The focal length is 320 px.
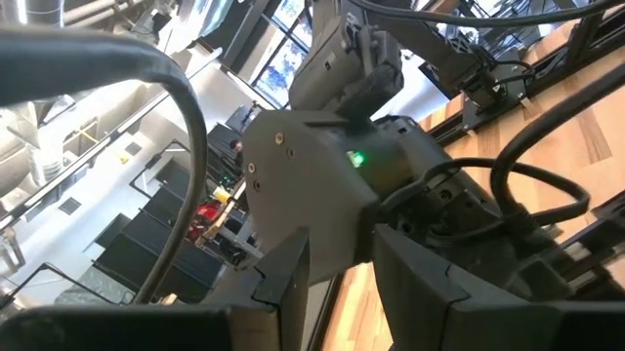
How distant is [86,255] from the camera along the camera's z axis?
367.7 centimetres

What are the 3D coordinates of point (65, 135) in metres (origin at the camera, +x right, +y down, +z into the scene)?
(-2.561, -0.448, 3.223)

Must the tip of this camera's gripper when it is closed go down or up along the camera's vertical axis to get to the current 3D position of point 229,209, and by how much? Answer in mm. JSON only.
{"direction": "down", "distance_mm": 322}

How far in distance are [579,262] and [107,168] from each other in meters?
4.81

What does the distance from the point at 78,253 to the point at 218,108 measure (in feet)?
8.80

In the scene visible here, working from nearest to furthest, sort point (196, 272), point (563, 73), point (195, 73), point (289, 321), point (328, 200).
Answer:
1. point (289, 321)
2. point (328, 200)
3. point (563, 73)
4. point (196, 272)
5. point (195, 73)

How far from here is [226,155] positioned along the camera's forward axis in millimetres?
4167

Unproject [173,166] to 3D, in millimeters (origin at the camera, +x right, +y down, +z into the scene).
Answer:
(-1852, -160, 4137)

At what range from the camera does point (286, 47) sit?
16.107 ft

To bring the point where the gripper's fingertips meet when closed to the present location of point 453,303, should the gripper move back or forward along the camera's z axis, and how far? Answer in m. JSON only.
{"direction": "back", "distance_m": 0.051}

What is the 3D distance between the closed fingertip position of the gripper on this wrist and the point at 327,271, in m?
0.02

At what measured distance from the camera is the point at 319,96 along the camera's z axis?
0.664 feet

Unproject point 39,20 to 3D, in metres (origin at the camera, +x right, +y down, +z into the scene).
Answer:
(-1.759, -1.009, 2.006)

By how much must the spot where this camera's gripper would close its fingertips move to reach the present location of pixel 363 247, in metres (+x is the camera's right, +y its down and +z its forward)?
(0.008, 0.007, 0.010)

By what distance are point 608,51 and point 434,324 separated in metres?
0.64

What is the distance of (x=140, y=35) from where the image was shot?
357.2 centimetres

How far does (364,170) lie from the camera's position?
0.13 m

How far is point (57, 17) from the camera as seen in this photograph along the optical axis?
2060 mm

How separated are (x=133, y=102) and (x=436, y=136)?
177.93 inches

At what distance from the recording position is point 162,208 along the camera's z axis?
3961mm

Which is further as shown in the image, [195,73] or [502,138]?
[195,73]

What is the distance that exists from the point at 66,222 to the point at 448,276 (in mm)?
4733

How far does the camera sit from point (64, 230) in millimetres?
3688

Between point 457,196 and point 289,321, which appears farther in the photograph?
point 457,196

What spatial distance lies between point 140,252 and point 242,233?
1321 mm

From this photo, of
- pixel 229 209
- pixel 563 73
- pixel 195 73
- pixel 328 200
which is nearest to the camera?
pixel 328 200
